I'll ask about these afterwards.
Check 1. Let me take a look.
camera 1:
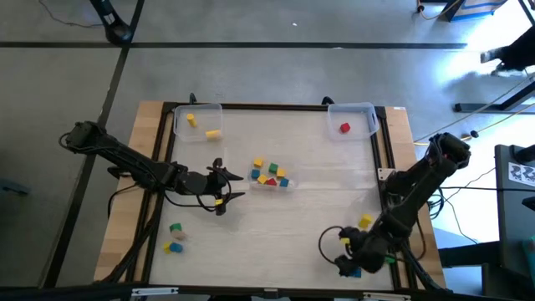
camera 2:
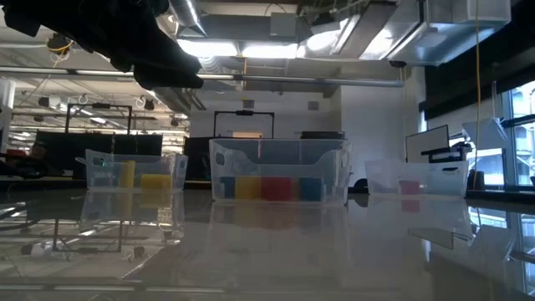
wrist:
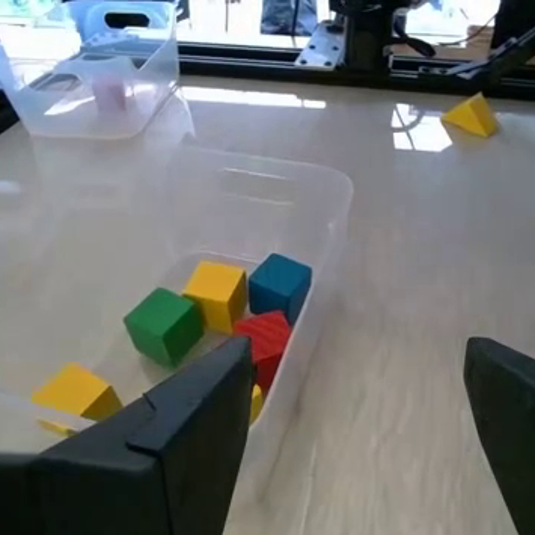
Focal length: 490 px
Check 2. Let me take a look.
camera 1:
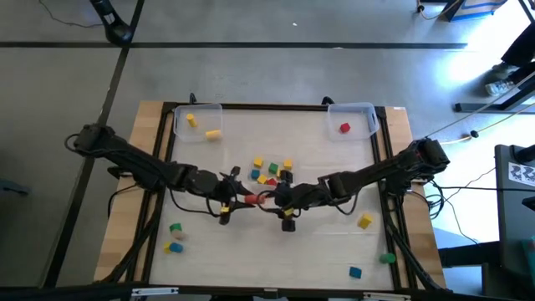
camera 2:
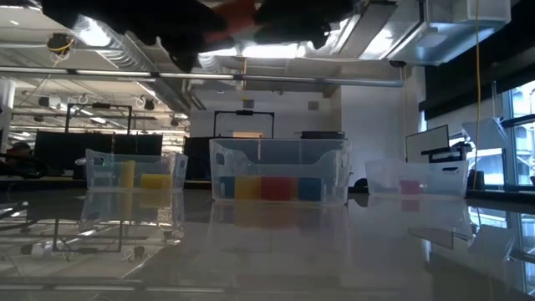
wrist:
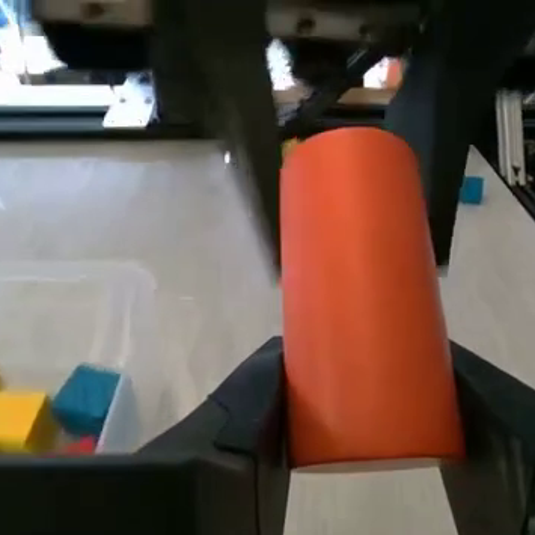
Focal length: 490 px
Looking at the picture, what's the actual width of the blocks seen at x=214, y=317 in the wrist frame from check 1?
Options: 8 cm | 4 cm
4 cm
